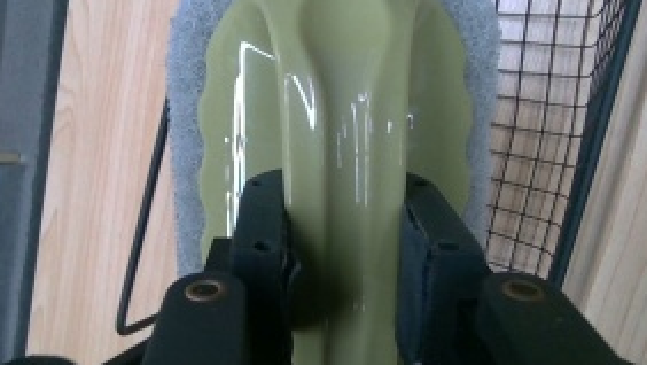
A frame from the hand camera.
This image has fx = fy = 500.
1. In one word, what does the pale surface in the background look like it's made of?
Wood
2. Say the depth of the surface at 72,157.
approx. 372 mm
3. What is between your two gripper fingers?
A shiny green handle
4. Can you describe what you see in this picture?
Two black gripper fingers are around the shiny green handle of a scrubber with a fuzzy grey pad, with a black wire mesh basket and a light wood-grain surface behind it.
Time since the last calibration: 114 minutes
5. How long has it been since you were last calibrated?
It has been 114 minutes since the last calibration.
